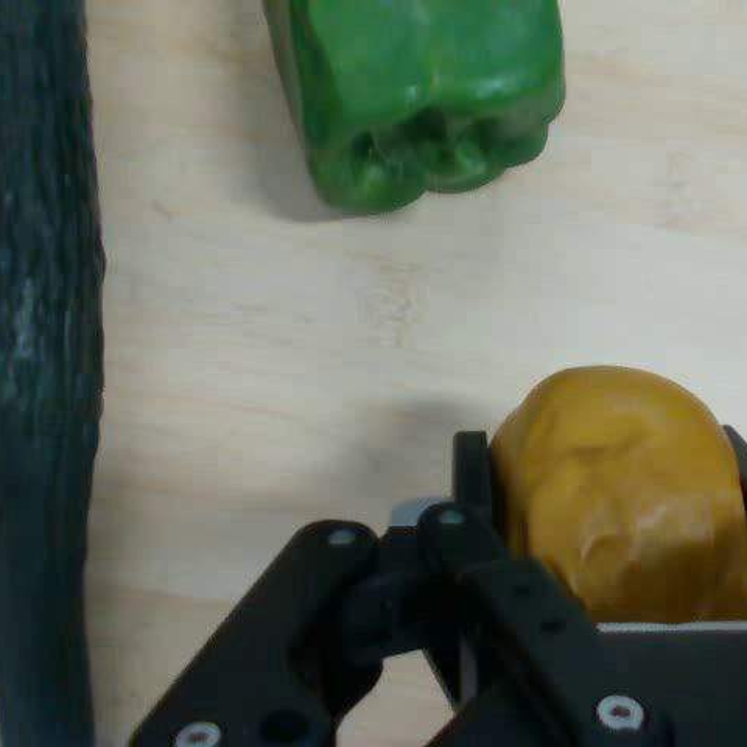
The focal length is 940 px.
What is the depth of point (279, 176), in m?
0.246
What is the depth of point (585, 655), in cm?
10.2
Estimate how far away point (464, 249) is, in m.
0.249
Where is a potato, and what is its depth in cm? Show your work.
Pixel: (631, 492)
Endpoints: (504, 519), (739, 482)
Apparent size = √((739 - 504)² + (519 - 482)²) = 238 px
Real size ≈ 4.0 cm
Distance from the camera = focal length · real size / apparent size = 940 · 4.0 / 238 = 15.8 cm
